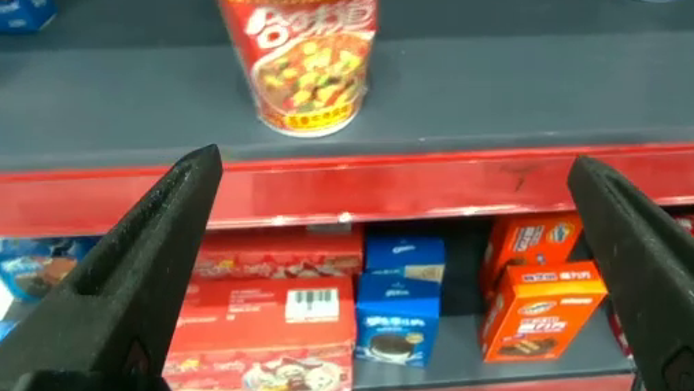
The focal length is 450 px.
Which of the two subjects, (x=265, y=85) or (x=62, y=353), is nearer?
(x=62, y=353)

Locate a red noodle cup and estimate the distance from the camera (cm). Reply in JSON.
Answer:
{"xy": [303, 28], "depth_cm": 23.0}

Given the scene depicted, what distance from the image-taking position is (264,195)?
0.900 ft

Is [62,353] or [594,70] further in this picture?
[594,70]

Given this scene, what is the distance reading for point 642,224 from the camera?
9.6cm

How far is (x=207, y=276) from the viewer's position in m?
0.566

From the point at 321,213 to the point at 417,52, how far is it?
0.152 m

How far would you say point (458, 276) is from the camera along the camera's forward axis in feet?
2.174

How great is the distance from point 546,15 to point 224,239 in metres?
0.422

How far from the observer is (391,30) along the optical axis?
36.6 cm

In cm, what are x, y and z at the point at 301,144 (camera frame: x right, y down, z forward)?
(-2.7, -3.1, 27.3)

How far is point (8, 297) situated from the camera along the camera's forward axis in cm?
65.5

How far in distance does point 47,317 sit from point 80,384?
1.6 centimetres

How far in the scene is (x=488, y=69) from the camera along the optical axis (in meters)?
0.326

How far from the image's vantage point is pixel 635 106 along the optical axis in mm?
297

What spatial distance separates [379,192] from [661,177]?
0.180 m

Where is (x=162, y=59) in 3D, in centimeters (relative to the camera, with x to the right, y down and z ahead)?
(-14.1, -10.4, 34.8)

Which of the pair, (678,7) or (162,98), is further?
(678,7)
